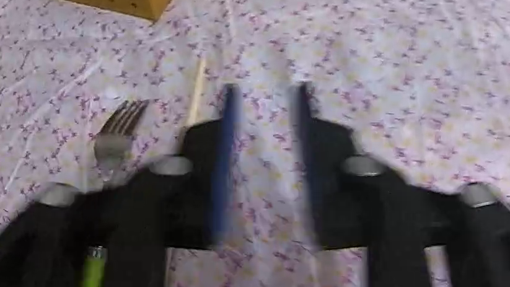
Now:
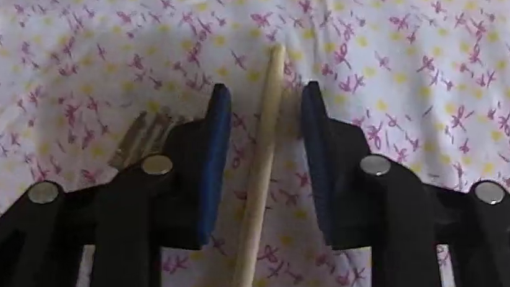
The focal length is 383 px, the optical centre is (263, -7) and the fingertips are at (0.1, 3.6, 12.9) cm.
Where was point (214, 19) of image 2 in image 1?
[167, 48]
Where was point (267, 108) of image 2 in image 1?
[195, 92]
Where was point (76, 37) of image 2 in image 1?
[87, 63]
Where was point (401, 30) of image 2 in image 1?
[275, 46]
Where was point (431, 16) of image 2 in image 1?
[296, 37]
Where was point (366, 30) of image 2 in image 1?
[253, 48]
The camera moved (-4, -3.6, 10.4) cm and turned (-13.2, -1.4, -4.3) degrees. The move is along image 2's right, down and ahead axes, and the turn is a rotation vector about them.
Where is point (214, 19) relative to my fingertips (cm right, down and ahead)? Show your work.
Same point in image 1: (167, 48)
Lens distortion: small
Corrected for the turn = (167, 48) rotated by (13.2, 1.4, 4.3) degrees = (177, -48)
Parallax in y = -48 - 19 = -67 px
Pixels from centre = -48 - (-7) = -41 px
Depth = (focal length * move down - pixels from centre * move ahead) / parallax = (383 * (-3.6) - (-41) * 10.4) / (-67) = (-1378.8 - (-426.4)) / (-67) = -952.4 / (-67) = 14.2 cm
Right of the camera = (x - centre x) * depth / focal length = (214 - 263) * 14.2 / 383 = -1.8 cm
Down from the camera = (y - centre y) * depth / focal length = (19 - (-7)) * 14.2 / 383 = 1.0 cm
Offset = (right, down, depth) - fingertips = (-1.8, 1.0, 14.2) - (0.1, 3.6, 12.9) = (-1.9, -2.6, 1.3) cm
Between the fingers? no
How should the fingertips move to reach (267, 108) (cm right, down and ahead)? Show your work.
Same point in image 1: (195, 92)
Lens distortion: small
Corrected for the turn = (195, 92) rotated by (13.2, 1.4, 4.3) degrees = (203, -3)
Parallax in y = -3 - 108 = -111 px
Pixels from centre = -3 - (-7) = 4 px
Depth = (focal length * move down - pixels from centre * move ahead) / parallax = (383 * (-3.6) - 4 * 10.4) / (-111) = (-1378.8 - 41.6) / (-111) = -1420.4 / (-111) = 12.8 cm
Right of the camera ≈ 0.1 cm
Down from the camera ≈ 4.0 cm
Offset = (right, down, depth) - fingertips = (0.1, 4.0, 12.8) - (0.1, 3.6, 12.9) = (0.0, 0.4, -0.1) cm
Between the fingers? yes
